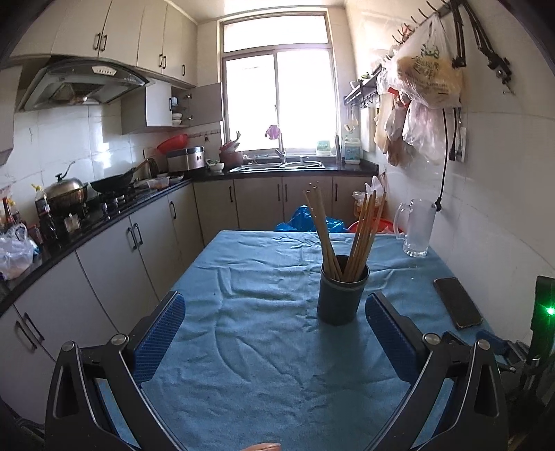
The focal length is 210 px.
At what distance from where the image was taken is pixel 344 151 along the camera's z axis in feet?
5.813

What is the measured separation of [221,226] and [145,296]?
34.67 inches

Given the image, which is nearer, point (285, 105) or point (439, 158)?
point (439, 158)

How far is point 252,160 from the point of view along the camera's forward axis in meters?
2.035

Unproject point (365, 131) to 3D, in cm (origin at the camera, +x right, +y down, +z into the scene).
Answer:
(72.8, -81.2, 149.2)

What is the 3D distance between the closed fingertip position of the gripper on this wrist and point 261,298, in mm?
309

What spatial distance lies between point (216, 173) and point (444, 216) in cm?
156.7

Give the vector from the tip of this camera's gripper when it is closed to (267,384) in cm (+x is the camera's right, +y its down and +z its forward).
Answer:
(-1.1, 18.2, 11.5)

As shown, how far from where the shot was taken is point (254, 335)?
33.4 centimetres

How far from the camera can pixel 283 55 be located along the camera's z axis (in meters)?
1.636

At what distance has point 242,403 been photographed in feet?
0.705

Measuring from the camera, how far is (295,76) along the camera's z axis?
1.722 metres

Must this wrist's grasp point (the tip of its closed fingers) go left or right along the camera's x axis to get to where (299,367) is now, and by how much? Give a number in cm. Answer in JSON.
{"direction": "right", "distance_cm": 3.6}

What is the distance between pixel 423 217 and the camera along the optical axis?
478 millimetres

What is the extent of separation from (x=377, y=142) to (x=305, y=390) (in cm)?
130.4

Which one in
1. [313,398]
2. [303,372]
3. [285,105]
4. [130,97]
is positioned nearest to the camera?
[313,398]

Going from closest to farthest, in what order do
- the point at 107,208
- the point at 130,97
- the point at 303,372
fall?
the point at 303,372, the point at 107,208, the point at 130,97

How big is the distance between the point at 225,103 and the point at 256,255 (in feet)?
6.426

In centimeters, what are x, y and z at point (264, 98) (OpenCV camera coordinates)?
(-11.1, -135.2, 186.0)

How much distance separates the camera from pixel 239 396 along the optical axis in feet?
0.741

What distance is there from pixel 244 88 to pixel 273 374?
2329 mm

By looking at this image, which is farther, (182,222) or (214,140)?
(214,140)

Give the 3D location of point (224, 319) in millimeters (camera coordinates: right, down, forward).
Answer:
(-95, 164, 365)

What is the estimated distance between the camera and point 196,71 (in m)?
1.662

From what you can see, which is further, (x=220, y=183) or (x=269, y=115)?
(x=269, y=115)

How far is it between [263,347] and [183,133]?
7.486ft

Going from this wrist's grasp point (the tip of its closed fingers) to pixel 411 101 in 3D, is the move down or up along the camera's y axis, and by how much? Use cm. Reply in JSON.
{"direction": "up", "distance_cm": 51.8}
